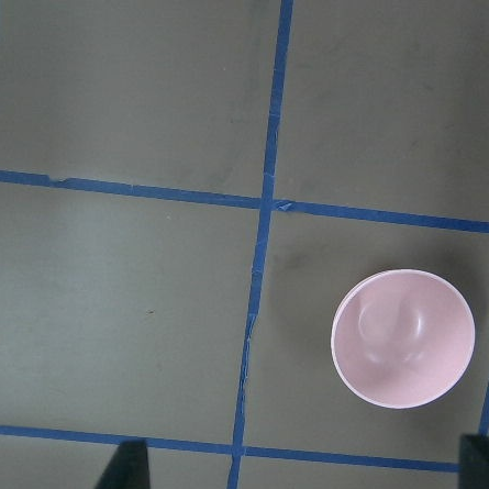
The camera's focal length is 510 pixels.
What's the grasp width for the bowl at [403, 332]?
11.8 centimeters
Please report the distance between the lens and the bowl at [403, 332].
47.4 centimeters
